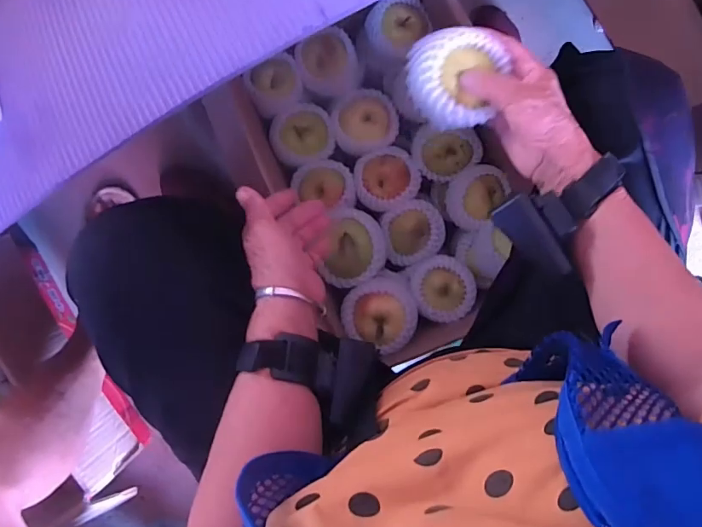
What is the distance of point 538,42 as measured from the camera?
74.5 cm

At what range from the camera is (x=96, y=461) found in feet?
2.007

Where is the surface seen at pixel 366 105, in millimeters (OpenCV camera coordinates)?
(20, -196, 631)

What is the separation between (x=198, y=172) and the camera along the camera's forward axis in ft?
2.601

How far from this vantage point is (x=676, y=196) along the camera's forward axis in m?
0.362

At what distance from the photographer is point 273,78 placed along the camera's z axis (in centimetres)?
62.7

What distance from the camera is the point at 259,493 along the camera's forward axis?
12.37 inches

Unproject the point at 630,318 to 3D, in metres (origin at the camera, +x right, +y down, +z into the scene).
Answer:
(0.201, 0.044, 0.339)

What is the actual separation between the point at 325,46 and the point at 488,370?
1.468 feet

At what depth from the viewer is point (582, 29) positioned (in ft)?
2.477

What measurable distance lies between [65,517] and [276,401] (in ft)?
1.497

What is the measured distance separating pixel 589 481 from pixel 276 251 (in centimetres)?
28.0

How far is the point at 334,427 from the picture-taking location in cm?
39.6

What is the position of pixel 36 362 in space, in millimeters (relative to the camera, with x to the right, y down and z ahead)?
(-410, 141, 589)

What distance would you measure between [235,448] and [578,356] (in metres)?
0.233

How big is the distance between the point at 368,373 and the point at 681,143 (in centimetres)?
31.6

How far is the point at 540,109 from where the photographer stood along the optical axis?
363 millimetres
